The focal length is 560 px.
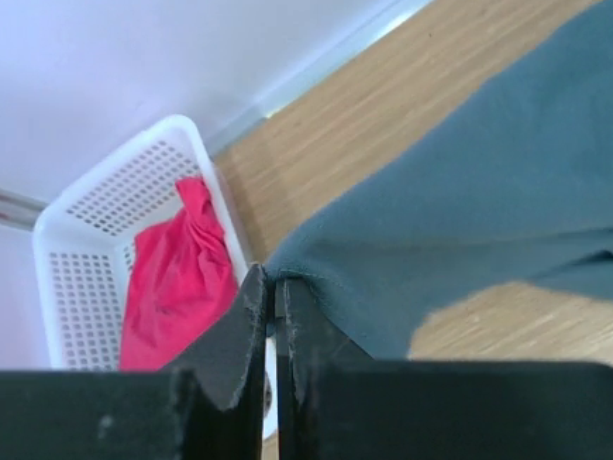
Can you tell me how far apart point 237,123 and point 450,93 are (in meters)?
0.268

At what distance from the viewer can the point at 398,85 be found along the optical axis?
60.2cm

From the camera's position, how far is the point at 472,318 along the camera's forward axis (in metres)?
0.515

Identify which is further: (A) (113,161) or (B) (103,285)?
(B) (103,285)

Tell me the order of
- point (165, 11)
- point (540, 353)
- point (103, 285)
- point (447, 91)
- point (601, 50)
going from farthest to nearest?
point (103, 285), point (447, 91), point (165, 11), point (540, 353), point (601, 50)

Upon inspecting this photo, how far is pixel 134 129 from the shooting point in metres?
0.645

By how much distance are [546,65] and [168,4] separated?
1.240ft

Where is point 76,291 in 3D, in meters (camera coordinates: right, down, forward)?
(-0.276, 0.074, 0.658)

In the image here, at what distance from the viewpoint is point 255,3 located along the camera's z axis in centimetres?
55.8

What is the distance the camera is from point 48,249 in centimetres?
65.8

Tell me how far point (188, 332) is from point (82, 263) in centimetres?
24.3

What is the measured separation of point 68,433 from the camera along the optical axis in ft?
0.104

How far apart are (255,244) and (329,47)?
0.249 metres

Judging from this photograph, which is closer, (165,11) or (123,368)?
(165,11)

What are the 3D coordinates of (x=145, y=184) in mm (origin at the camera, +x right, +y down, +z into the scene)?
(-193, -55, 657)

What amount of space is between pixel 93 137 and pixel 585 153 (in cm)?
53.1

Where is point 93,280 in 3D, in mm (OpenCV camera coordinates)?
(-266, 62, 686)

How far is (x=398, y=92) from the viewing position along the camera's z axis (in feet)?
1.968

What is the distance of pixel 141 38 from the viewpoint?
1.760ft

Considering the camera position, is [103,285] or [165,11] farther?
[103,285]

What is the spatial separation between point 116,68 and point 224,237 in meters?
0.211

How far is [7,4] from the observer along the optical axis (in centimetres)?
45.0

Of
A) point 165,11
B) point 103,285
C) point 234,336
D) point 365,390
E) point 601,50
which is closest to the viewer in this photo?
point 365,390
